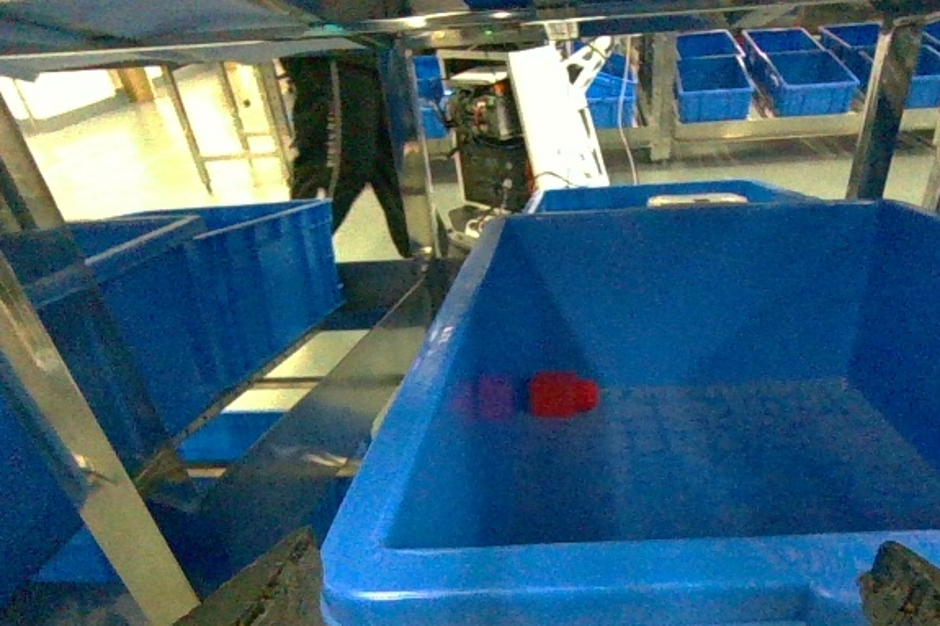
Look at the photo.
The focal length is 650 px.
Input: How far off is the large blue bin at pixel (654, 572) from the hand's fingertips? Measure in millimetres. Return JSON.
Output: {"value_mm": 60}
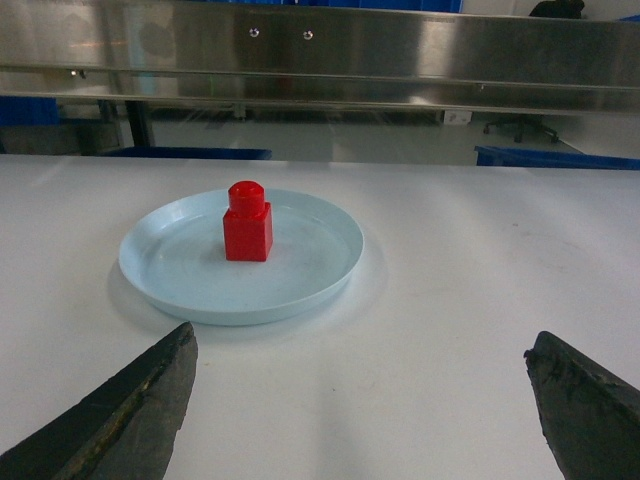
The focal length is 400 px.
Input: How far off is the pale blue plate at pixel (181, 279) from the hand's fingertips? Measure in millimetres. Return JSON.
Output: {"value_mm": 232}
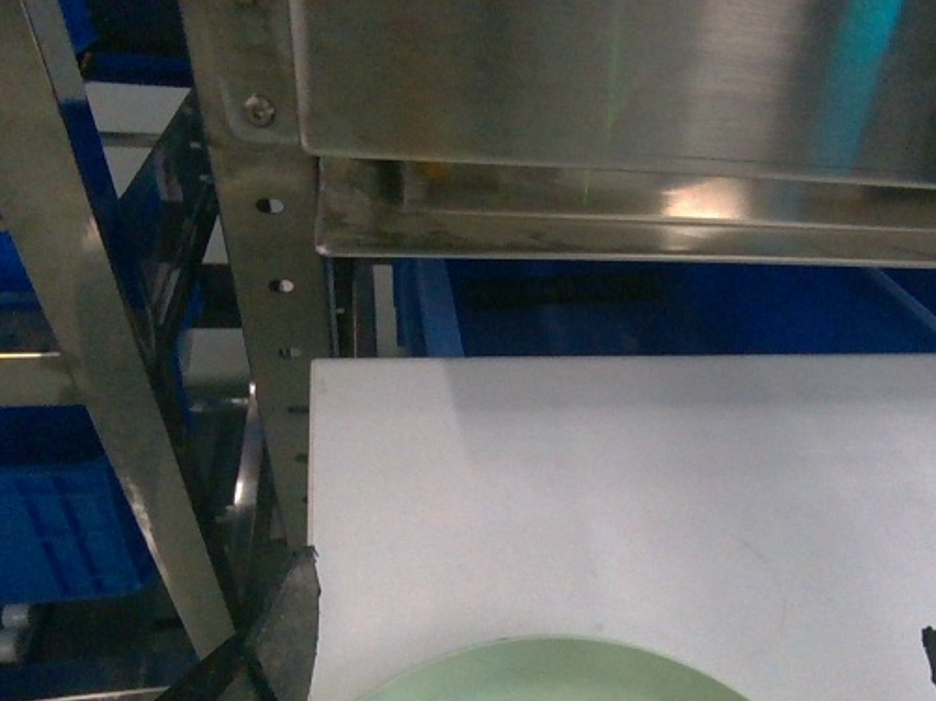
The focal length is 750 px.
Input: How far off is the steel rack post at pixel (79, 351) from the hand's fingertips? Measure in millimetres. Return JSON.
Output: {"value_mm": 382}
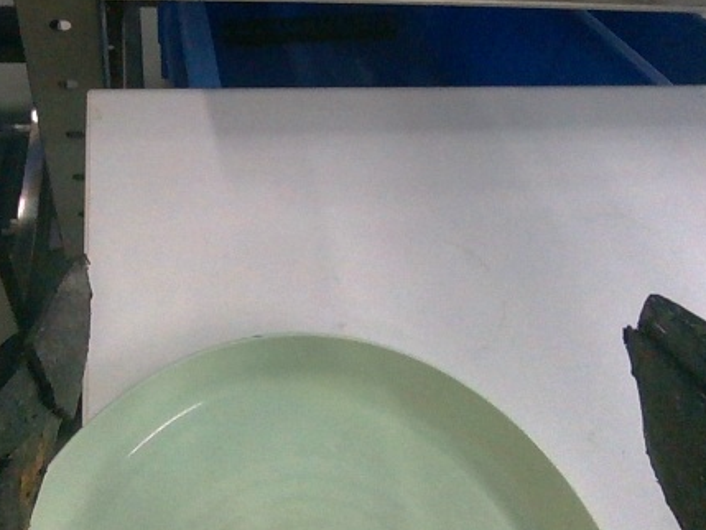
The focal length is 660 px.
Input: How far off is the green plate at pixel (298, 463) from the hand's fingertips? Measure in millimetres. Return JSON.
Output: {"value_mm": 148}
